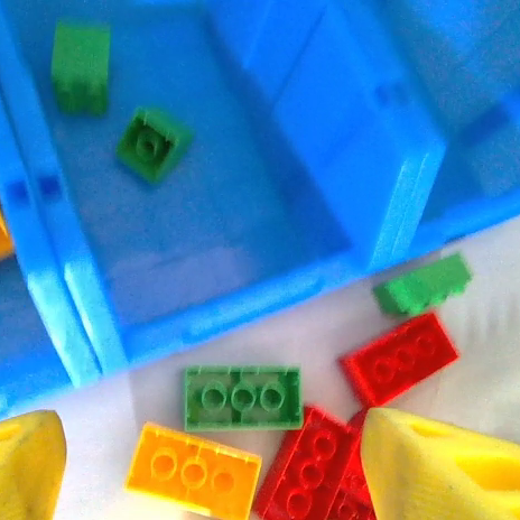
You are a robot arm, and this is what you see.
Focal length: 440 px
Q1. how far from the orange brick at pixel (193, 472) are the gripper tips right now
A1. roughly 14.5 cm

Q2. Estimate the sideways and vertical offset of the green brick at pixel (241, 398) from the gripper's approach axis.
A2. right: 1.7 cm / down: 9.4 cm

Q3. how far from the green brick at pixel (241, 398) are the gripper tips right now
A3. roughly 14.9 cm

